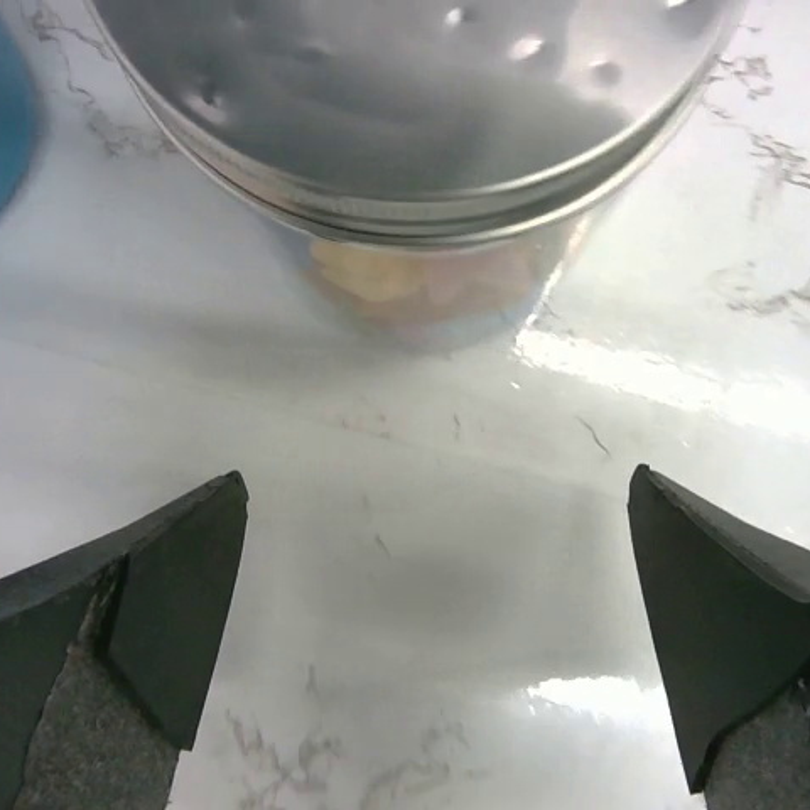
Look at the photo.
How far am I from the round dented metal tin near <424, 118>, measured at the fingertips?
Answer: 89 millimeters.
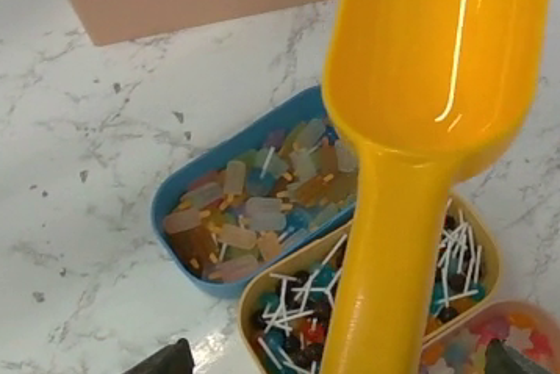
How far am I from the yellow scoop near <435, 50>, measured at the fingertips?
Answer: 104 millimeters.
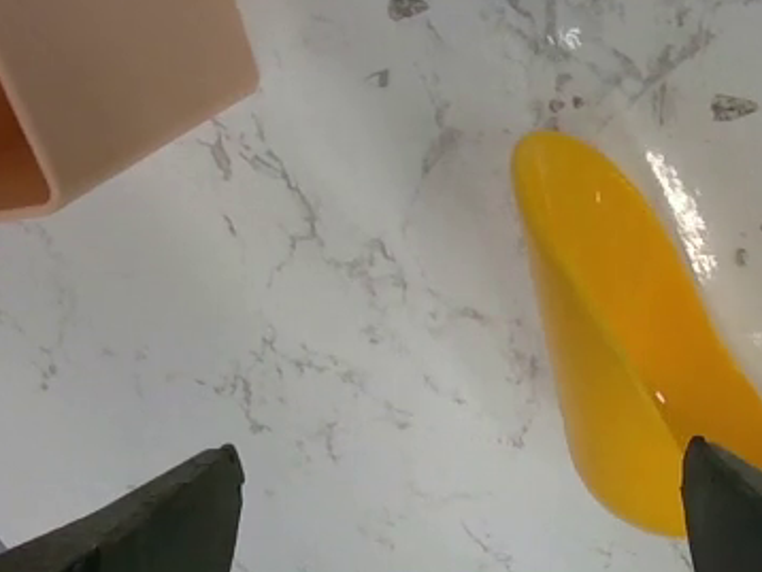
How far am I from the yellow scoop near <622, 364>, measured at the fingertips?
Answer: 47 millimeters.
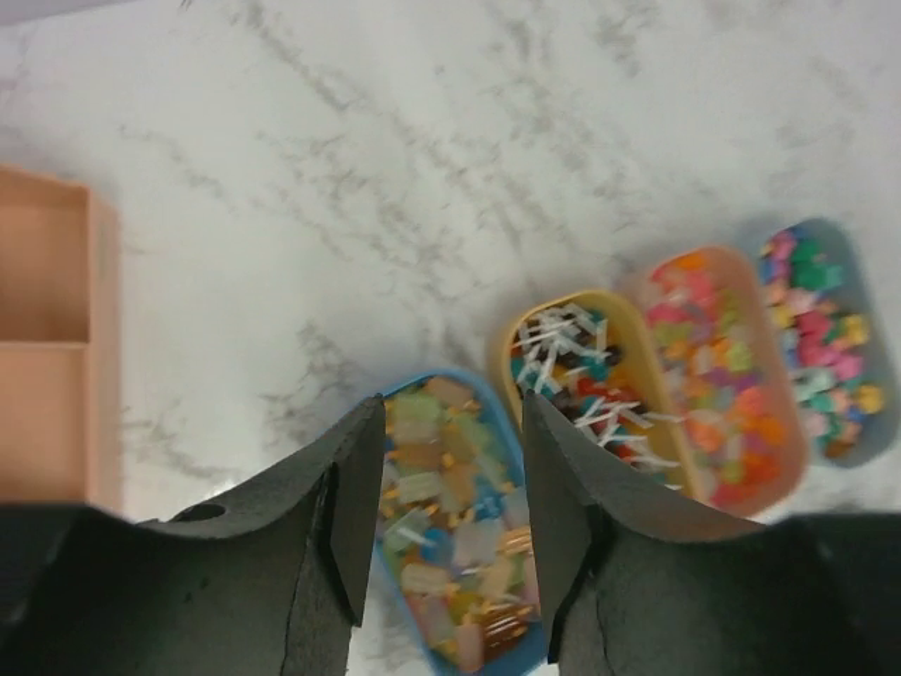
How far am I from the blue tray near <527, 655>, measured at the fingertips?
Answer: 265 millimeters.
